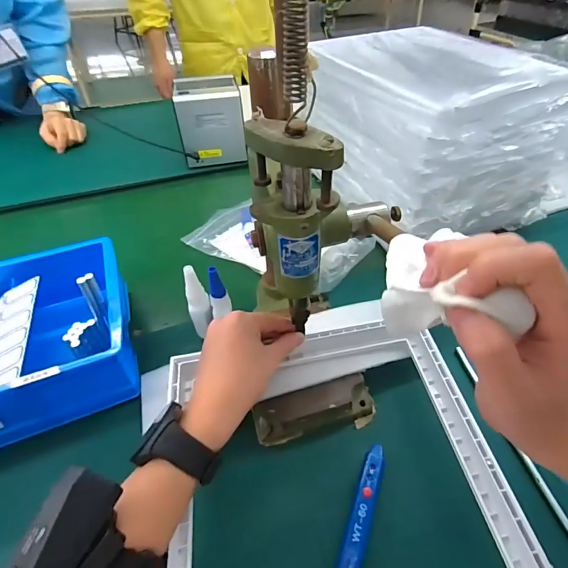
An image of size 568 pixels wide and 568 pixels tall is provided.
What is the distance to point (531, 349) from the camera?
192mm

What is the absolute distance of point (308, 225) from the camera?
0.960ft

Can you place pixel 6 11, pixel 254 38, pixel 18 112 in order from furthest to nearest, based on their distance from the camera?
pixel 254 38 > pixel 18 112 > pixel 6 11

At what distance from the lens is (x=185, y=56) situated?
1202 millimetres

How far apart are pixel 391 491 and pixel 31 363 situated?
1.220 ft

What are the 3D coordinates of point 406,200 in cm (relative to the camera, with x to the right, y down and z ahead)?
(16.7, -11.5, 50.4)

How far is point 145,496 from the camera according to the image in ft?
0.947

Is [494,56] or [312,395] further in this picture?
[494,56]

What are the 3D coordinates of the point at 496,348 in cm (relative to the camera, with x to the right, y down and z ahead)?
(9.9, 2.9, 17.6)

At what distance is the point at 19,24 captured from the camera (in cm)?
81.8

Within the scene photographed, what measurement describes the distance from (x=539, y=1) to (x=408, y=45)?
4.123ft

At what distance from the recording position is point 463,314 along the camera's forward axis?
7.46 inches

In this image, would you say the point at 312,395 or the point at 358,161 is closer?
the point at 312,395

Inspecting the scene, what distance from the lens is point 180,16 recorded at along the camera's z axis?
3.742ft

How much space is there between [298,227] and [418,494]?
10.95 inches

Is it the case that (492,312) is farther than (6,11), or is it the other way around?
(6,11)

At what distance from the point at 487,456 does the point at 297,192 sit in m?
0.270

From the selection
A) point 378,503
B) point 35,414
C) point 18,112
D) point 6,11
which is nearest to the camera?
point 378,503

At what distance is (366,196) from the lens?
58.1cm

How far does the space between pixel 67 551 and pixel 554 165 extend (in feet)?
2.299

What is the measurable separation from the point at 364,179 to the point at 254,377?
36.0 cm

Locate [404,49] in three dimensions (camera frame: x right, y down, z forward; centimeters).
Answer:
(19.5, -37.8, 57.9)

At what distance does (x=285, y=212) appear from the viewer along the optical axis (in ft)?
0.964
